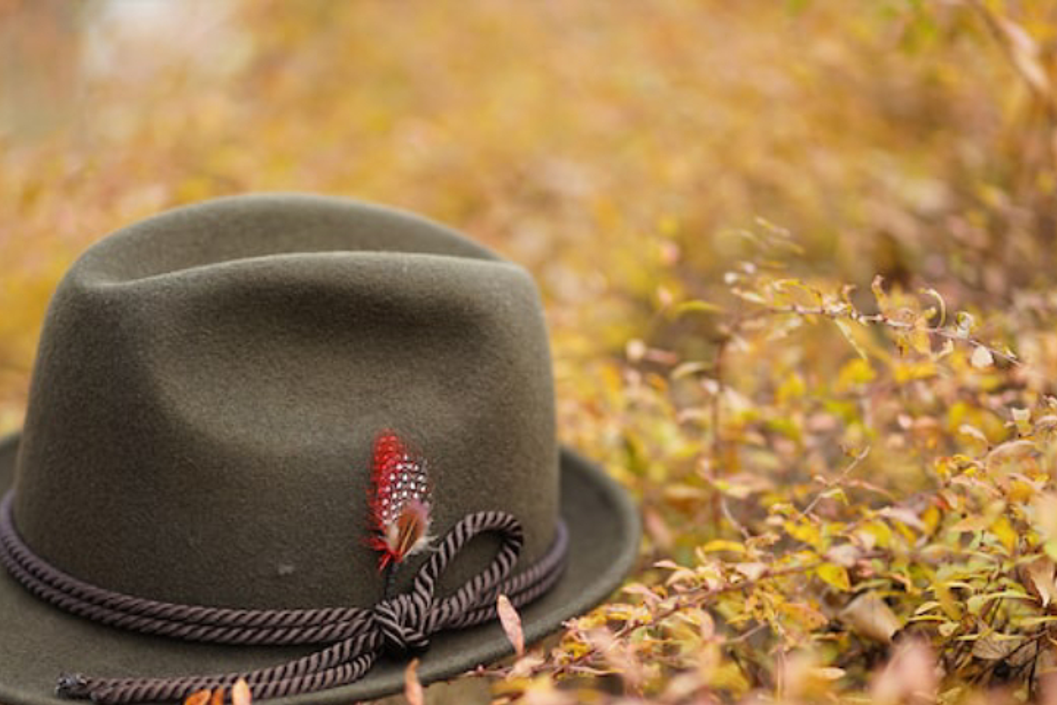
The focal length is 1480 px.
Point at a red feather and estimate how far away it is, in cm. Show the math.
Pixel: (398, 500)
Endpoints: (395, 434), (400, 561)
Span in the image = sqrt((400 - 395)**2 + (561 - 434)**2) = 127 px
True span ~ 4.4 cm
Distance = focal length * true span / span in the image = 1480 * 4.4 / 127 = 51.3 cm
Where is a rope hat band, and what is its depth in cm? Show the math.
Pixel: (295, 623)
Endpoints: (31, 592), (551, 588)
Span in the image = sqrt((551 - 31)**2 + (592 - 588)**2) = 520 px
True span ~ 18.0 cm
Distance = focal length * true span / span in the image = 1480 * 18.0 / 520 = 51.2 cm
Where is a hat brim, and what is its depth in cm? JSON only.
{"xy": [55, 641], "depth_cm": 52.8}
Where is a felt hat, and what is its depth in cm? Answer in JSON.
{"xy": [262, 478], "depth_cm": 50.5}
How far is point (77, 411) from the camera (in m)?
0.523
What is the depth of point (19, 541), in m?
0.562
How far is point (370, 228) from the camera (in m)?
0.597
